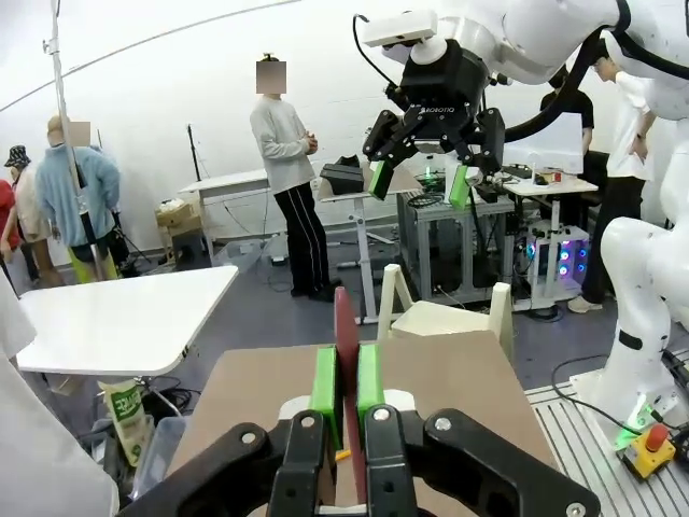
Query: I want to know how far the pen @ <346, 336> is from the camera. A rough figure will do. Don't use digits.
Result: fourteen centimetres
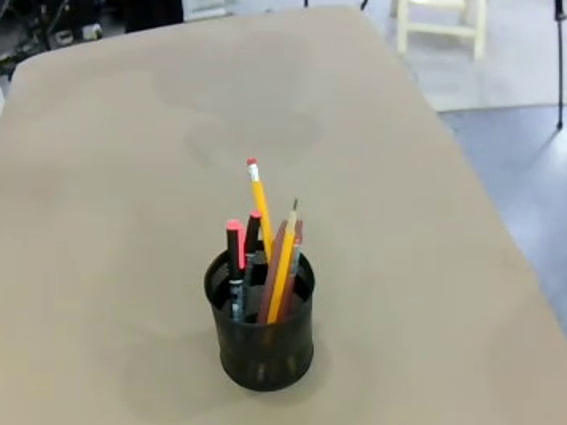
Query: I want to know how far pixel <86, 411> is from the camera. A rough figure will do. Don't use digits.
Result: forty-five centimetres
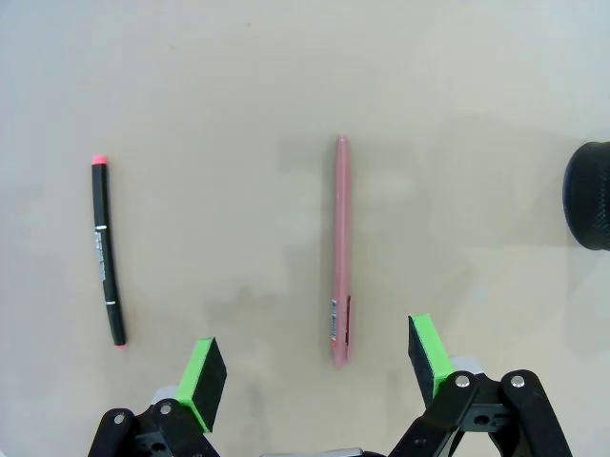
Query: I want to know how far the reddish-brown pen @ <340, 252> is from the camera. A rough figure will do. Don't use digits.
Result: twenty-one centimetres
